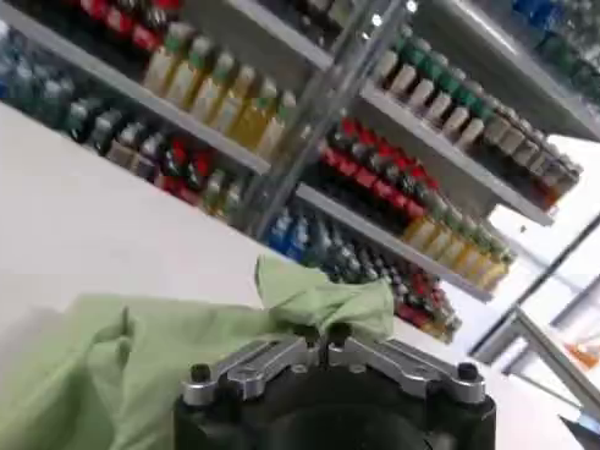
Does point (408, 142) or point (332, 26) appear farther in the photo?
point (408, 142)

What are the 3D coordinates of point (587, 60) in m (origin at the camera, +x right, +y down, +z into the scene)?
(0.923, -0.528, 1.300)

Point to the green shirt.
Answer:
(150, 354)

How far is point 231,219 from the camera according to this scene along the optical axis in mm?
1315

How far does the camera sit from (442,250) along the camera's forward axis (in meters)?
1.46

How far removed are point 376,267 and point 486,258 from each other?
399mm

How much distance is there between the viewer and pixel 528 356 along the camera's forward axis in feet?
8.40

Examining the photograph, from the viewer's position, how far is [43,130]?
475 mm

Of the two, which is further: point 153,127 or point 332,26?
point 153,127

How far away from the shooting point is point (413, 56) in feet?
4.01

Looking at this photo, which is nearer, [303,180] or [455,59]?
[303,180]

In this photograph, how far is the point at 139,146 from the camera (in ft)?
4.05

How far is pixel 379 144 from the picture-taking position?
1319mm

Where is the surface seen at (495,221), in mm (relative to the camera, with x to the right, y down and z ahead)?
(873, -13, 1802)

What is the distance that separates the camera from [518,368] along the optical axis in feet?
8.61

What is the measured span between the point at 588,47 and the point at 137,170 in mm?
1470

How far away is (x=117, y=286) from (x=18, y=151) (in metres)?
0.20

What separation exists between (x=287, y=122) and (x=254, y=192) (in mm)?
236
